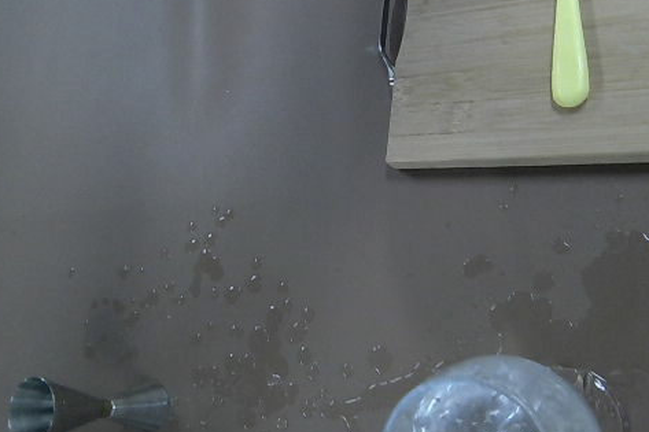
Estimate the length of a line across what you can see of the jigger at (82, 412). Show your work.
True span ≈ 12.4 cm
Edges: (10, 412), (170, 412)
Span in pixels = 170 - 10 = 160 px
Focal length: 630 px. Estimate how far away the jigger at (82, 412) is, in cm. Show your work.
Depth = focal length * true span / span in pixels = 630 * 12.4 / 160 = 48.8 cm
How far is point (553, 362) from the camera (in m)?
0.390
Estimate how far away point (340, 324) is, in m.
0.466
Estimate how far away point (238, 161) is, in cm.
54.5
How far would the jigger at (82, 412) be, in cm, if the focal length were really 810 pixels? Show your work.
Depth = focal length * true span / span in pixels = 810 * 12.4 / 160 = 62.8 cm
